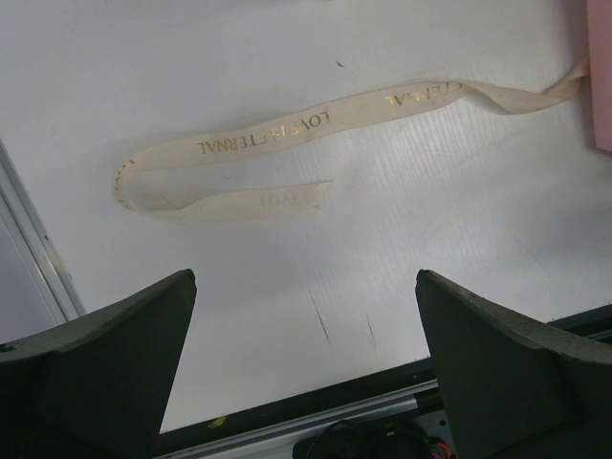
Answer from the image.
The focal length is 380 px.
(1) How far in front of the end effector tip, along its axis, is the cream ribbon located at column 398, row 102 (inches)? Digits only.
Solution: 7
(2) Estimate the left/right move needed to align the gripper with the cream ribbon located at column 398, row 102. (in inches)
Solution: 3 right
